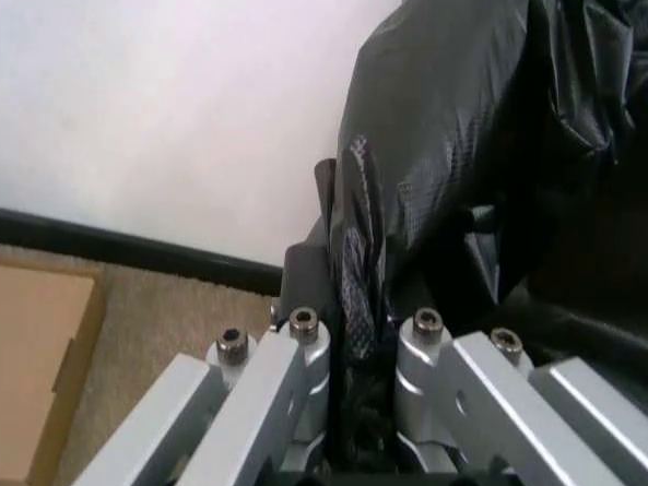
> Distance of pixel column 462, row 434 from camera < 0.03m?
No.
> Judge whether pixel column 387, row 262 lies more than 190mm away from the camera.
No.
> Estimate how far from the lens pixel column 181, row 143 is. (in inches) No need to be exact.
16in from the camera.
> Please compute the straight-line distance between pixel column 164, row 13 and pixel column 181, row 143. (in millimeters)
I'd say 115mm.
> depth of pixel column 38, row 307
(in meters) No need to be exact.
I'd say 0.41m.
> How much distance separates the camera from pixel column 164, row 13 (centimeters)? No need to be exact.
The depth is 32cm.
